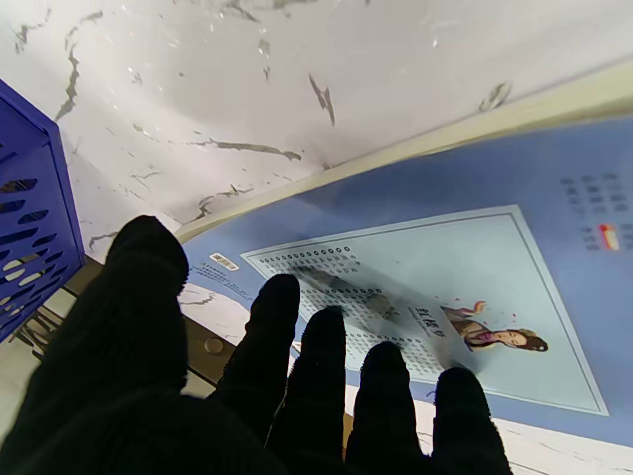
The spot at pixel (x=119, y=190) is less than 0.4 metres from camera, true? yes
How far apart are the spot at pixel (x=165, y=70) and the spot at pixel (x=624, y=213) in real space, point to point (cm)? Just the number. 14
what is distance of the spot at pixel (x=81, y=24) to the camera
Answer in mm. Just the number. 131
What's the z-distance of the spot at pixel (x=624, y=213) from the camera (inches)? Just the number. 3
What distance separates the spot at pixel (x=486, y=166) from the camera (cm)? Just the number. 9
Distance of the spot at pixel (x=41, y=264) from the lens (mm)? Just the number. 301
